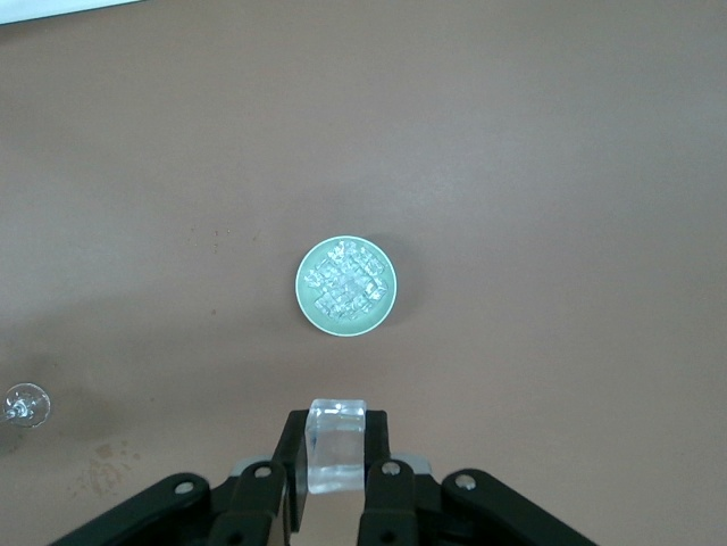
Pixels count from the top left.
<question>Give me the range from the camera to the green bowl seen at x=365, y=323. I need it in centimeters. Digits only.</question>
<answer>60.2</answer>
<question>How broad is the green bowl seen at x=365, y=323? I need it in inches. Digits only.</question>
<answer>5.3</answer>
